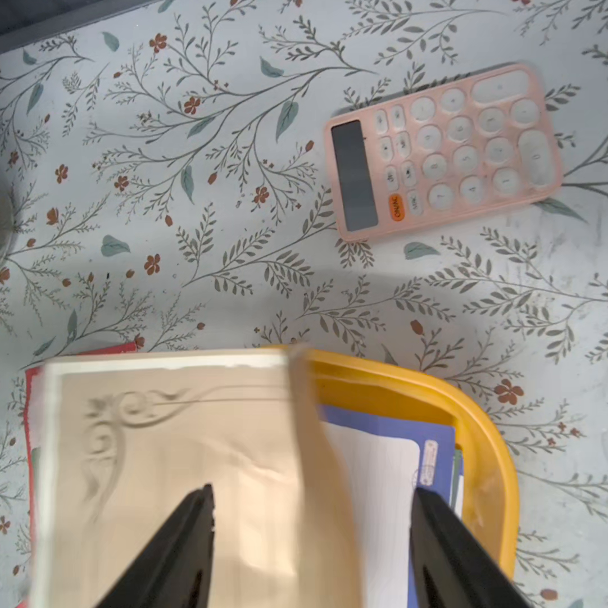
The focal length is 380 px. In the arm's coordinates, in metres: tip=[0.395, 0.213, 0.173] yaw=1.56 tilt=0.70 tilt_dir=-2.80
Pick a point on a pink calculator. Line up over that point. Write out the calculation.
Pink calculator: pixel (441, 152)
Going straight down, the gripper lands at: (386, 433)
Gap right in the image ≈ 0.040 m
Gap up in the image ≈ 0.166 m
Image right, in the arm's axes = (cos(yaw), sin(yaw)) = (cos(1.56), sin(1.56)) = (0.011, 1.000)
Image up, in the arm's axes = (-sin(yaw), cos(yaw)) = (-1.000, 0.011)
Move = gap right × image right + gap up × image up = 0.040 × (0.011, 1.000) + 0.166 × (-1.000, 0.011) = (-0.166, 0.042) m
New position = tip + move = (0.395, 0.213) + (-0.166, 0.042) = (0.229, 0.255) m
Length of the move = √((-0.166)² + 0.042²) = 0.171 m
Lined up to begin with (within 0.02 m)? 0.171 ≥ 0.02, so no
